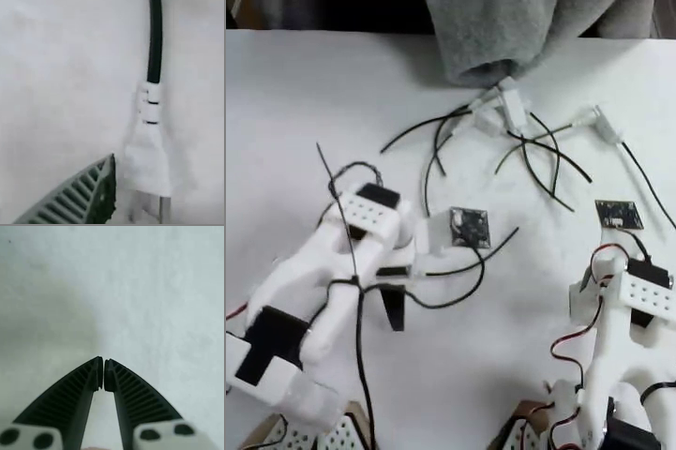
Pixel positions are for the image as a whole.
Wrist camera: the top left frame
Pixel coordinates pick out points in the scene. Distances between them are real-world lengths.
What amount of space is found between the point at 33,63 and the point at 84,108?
25mm

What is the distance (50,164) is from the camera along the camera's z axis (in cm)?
14.4

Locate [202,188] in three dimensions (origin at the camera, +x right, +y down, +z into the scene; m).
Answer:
(0.038, 0.032, 0.145)

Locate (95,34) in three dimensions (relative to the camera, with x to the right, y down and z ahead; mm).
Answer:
(-6, -26, 117)

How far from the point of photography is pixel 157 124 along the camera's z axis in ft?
0.430

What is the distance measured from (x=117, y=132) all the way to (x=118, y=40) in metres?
0.037

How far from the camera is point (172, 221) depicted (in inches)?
6.04

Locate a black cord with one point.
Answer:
[155,13]

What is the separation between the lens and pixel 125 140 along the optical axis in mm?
137

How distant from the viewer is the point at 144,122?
131mm

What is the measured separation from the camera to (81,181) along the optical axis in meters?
0.116

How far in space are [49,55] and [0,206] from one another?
7.2cm

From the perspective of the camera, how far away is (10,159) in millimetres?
144

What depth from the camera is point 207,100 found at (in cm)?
12.7

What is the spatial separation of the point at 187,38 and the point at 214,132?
39 mm
